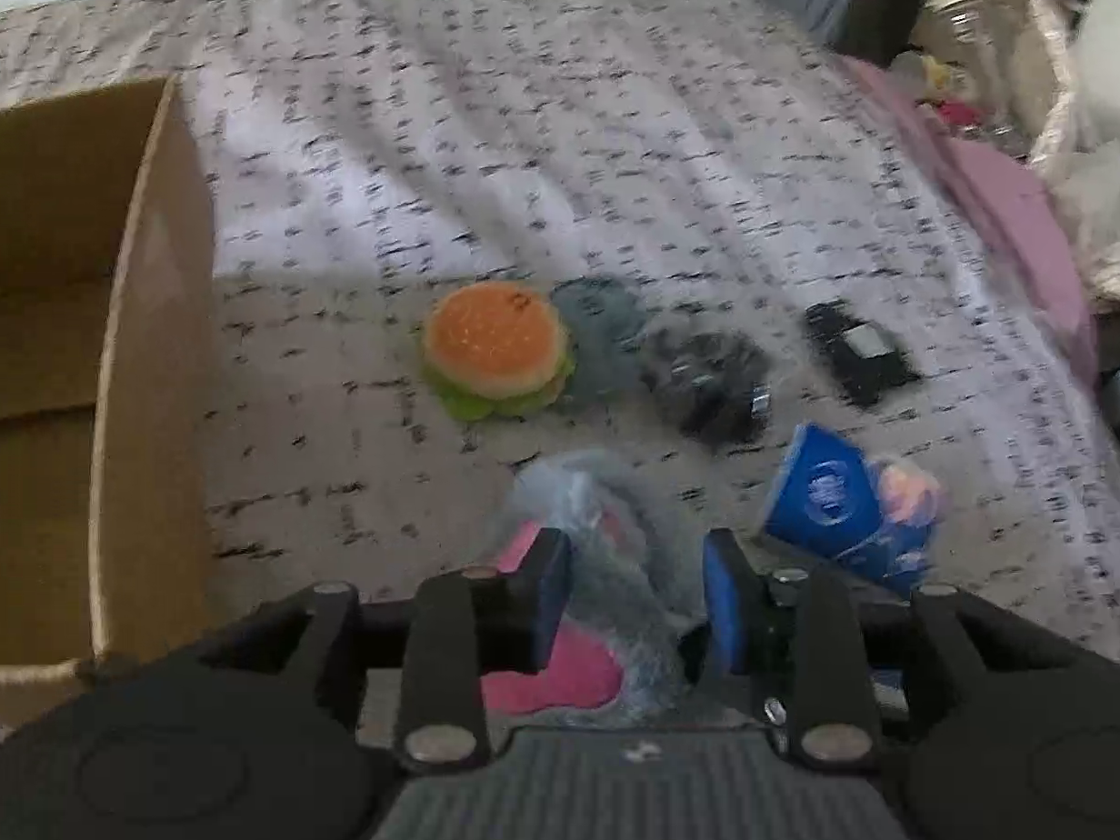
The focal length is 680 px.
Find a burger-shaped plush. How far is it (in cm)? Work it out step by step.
Position in the image: (499, 349)
Edge pixels: (425, 361), (568, 338)
Apparent span = sqrt((568 - 425)^2 + (361 - 338)^2) = 145 px
True span ≈ 5.5 cm
Distance = focal length * true span / apparent span = 680 * 5.5 / 145 = 25.8 cm
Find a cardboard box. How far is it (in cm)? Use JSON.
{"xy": [69, 214], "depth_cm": 19.5}
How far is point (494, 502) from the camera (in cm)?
24.2
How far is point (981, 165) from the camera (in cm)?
55.7
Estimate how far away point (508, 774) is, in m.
0.05
